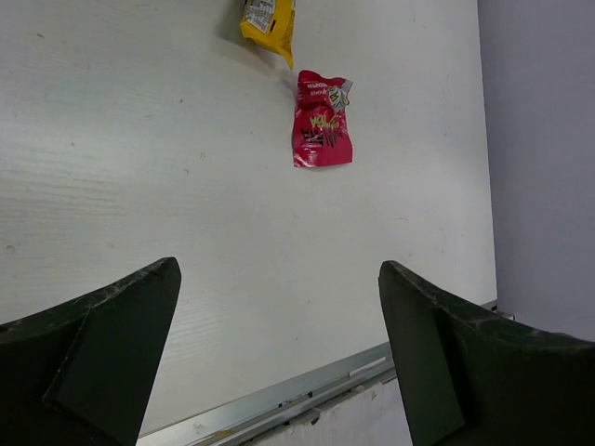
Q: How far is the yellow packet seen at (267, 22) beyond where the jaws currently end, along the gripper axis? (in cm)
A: 25
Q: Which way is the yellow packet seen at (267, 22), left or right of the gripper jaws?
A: left
